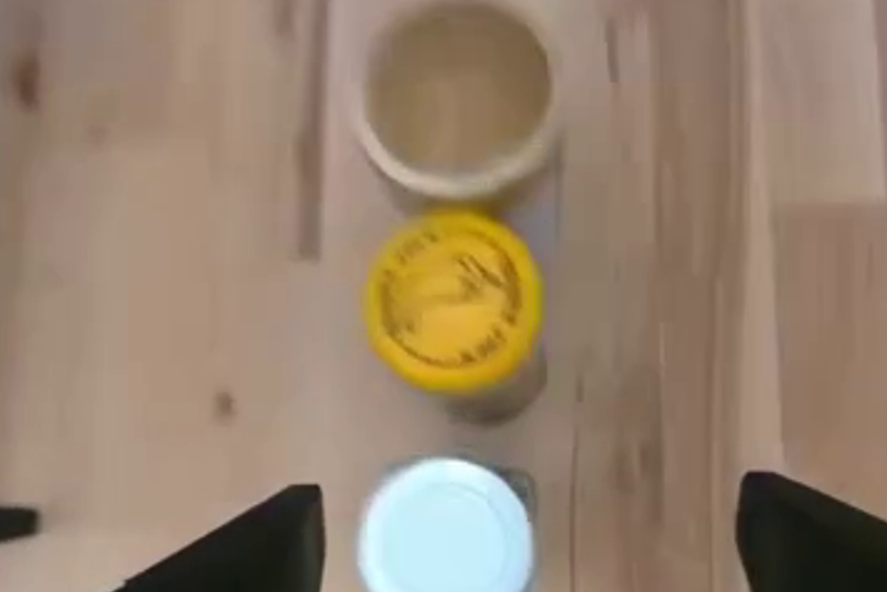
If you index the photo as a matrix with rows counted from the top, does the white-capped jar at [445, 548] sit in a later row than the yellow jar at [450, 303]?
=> yes
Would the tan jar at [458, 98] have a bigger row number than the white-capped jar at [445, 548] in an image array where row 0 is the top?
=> no
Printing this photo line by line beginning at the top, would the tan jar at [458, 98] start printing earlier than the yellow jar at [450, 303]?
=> yes
